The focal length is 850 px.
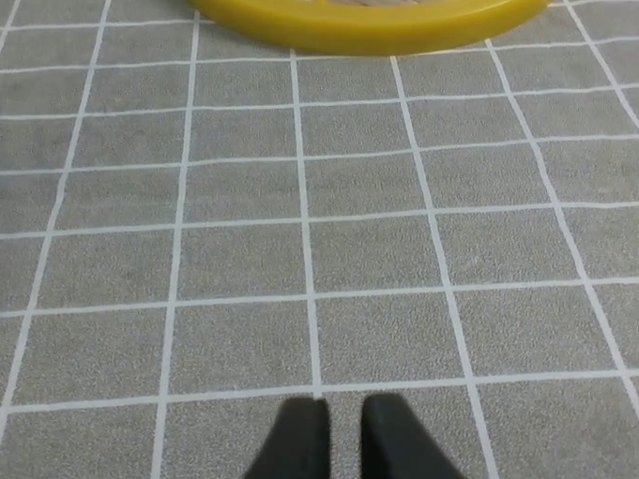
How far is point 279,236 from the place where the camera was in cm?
32.1

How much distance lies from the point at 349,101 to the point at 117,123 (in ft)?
0.34

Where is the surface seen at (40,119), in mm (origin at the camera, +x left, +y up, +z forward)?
(124, 53, 378)

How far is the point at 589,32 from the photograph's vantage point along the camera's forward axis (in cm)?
42.5

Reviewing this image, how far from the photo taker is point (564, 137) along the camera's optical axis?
363 mm

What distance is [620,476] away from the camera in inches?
9.68

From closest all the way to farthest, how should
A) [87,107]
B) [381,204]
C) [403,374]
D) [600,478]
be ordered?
[600,478], [403,374], [381,204], [87,107]

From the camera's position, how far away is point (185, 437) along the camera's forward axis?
25.7cm

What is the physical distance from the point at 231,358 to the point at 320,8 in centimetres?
19.7

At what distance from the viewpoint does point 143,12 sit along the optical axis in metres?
0.45

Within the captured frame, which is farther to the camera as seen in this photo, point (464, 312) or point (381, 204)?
point (381, 204)

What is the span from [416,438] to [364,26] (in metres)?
0.32

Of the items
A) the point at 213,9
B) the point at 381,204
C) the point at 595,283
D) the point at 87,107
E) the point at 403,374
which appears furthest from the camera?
the point at 213,9

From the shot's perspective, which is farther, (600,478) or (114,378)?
(114,378)

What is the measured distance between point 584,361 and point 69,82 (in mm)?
263

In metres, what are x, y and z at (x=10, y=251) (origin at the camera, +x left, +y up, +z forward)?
(0.115, -0.005, 0.317)

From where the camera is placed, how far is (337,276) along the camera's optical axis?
30.5cm

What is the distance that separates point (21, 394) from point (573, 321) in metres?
0.18

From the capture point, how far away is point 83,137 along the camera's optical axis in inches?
14.49

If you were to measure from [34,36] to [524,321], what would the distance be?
28.9 centimetres

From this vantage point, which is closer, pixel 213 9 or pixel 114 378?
pixel 114 378

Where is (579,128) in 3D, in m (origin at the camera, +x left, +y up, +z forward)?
(-0.112, 0.048, 0.368)

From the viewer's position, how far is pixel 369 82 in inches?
15.58
